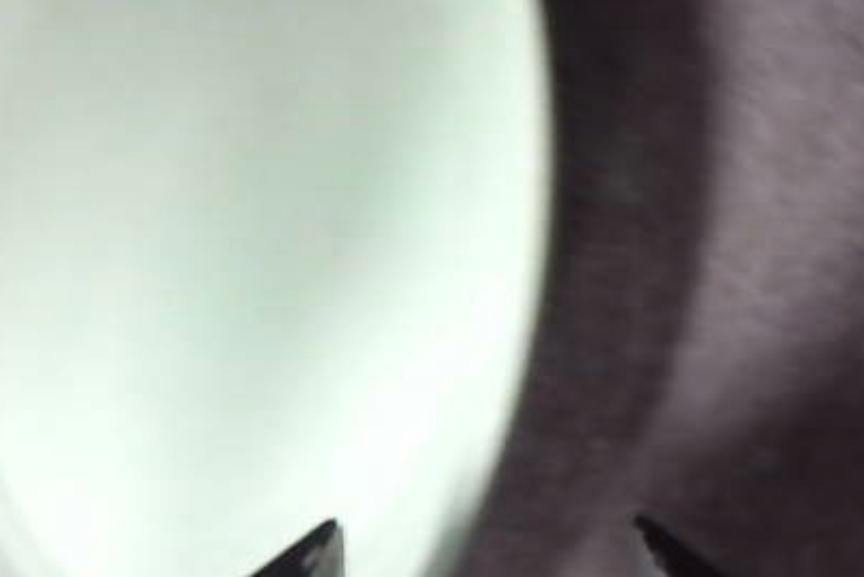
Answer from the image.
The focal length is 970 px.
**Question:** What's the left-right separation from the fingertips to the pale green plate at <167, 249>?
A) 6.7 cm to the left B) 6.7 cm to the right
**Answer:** A)

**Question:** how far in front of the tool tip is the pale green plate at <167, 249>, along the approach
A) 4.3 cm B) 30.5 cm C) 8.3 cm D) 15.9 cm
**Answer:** C)

